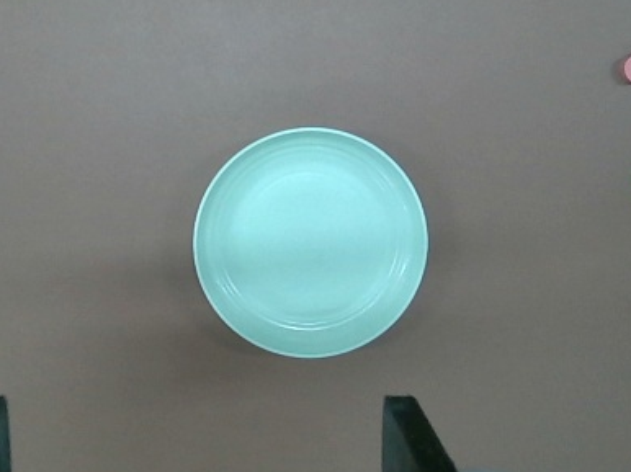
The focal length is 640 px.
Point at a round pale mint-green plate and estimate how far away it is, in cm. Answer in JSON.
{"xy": [309, 244], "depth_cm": 55.5}
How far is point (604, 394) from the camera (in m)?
0.57
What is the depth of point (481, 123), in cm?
54.9
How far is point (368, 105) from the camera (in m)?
0.55
